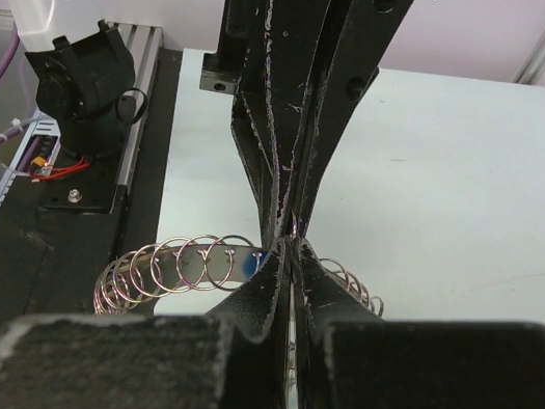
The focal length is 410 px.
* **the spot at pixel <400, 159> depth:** 0.57 metres
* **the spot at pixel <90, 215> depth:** 0.44 metres
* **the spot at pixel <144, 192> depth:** 0.48 metres
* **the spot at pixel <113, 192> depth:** 0.46 metres
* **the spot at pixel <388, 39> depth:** 0.14 metres
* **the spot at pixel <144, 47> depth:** 0.66 metres
